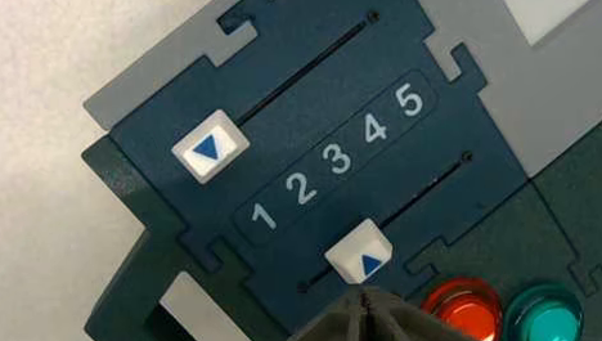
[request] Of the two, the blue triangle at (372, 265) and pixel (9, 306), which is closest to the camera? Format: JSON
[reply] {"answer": "blue triangle at (372, 265)"}
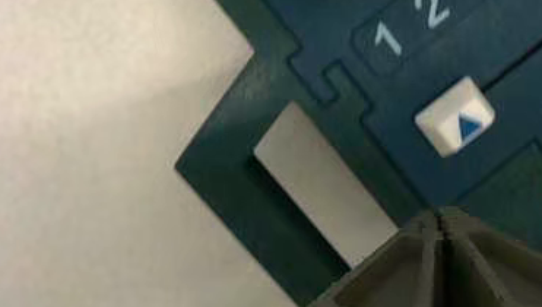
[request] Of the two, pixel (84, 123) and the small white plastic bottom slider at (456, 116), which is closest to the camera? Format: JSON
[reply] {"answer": "small white plastic bottom slider at (456, 116)"}
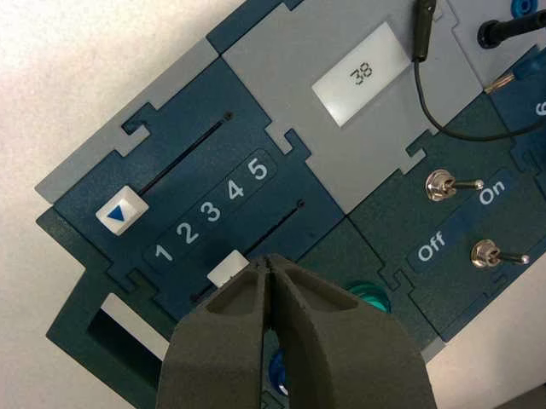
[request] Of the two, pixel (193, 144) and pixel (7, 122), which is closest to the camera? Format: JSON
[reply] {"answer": "pixel (193, 144)"}
